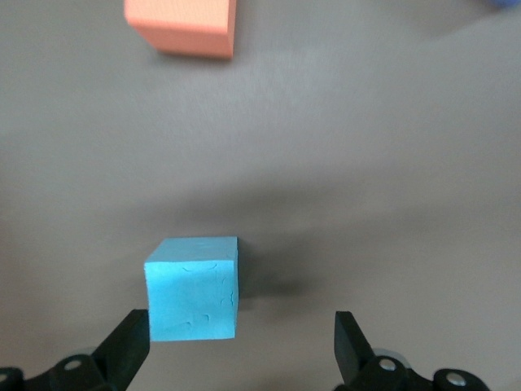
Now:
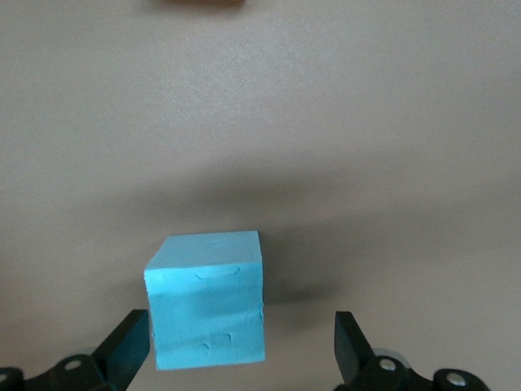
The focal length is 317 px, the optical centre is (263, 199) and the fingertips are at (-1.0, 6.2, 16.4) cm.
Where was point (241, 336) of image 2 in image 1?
[216, 317]
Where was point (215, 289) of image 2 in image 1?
[198, 279]
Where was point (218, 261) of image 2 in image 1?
[201, 258]
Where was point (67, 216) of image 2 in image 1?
[84, 219]
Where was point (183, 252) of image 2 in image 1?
[175, 250]
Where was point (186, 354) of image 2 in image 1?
[174, 330]
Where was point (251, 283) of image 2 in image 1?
[224, 276]
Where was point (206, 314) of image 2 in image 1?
[190, 299]
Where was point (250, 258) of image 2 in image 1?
[226, 257]
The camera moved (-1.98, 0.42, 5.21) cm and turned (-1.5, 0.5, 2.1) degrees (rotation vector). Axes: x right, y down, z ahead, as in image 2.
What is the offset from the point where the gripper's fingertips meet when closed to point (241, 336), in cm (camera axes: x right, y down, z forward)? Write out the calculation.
Match in image 1: (216, 317)
Lens distortion: small
With the camera's turn undone = (216, 317) rotated by (1.5, -0.5, -2.1) degrees = (218, 309)
Shift in y = 309 − 336 = -27 px
Pixels from centre = 309 − 199 = 110 px
Depth = (focal length × move down − pixels from centre × move ahead) / shift = (317 × 0.42 − 110 × 5.21) / (-27) = (133.14 − 573.1) / (-27) = -439.96 / (-27) = 16.3 cm
Right of the camera = (x − centre x) × depth / focal length = (241 − 263) × 16.3 / 317 = -1.1 cm
Down from the camera = (y − centre y) × depth / focal length = (336 − 199) × 16.3 / 317 = 7.0 cm
From the fingertips = (right, down, depth) − fingertips = (-1.1, 7.0, 16.3) − (-1.0, 6.2, 16.4) = (-0.1, 0.8, -0.1) cm
Between the fingers? yes
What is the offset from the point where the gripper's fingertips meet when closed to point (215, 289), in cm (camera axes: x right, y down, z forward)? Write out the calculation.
Match in image 1: (198, 279)
Lens distortion: small
With the camera's turn undone = (198, 279) rotated by (1.5, -0.5, -2.1) degrees = (198, 273)
Shift in x = 198 − 215 = -17 px
Pixels from centre = 198 − 263 = -65 px
Depth = (focal length × move right − pixels from centre × move ahead) / shift = (317 × (-1.98) − (-65) × 5.21) / (-17) = (-627.66 − (-338.65)) / (-17) = -289.01 / (-17) = 17.0 cm
Right of the camera = (x − centre x) × depth / focal length = (215 − 263) × 17.0 / 317 = -2.6 cm
Down from the camera = (y − centre y) × depth / focal length = (289 − 199) × 17.0 / 317 = 4.8 cm
From the fingertips = (right, down, depth) − fingertips = (-2.6, 4.8, 17.0) − (-1.0, 6.2, 16.4) = (-1.6, -1.4, 0.6) cm
Between the fingers? maybe
